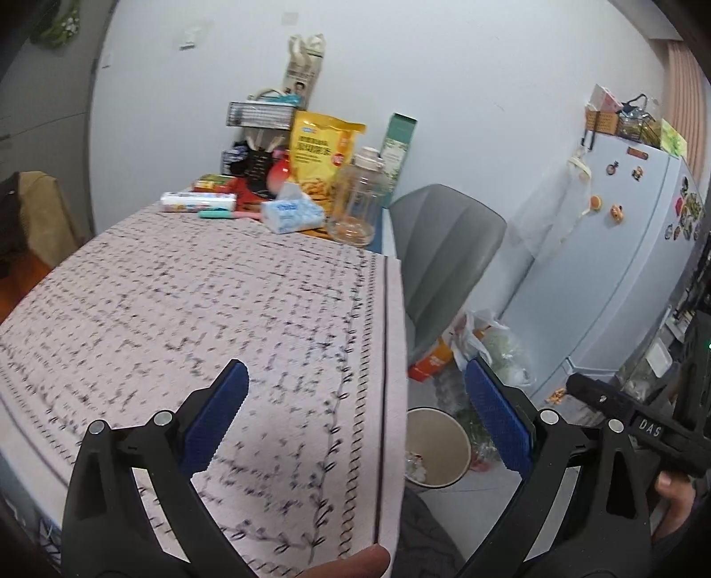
Question: Give a pixel on the patterned cloth, and its distance along the optical axis in m.
Answer: x=213, y=320, 0.35 m

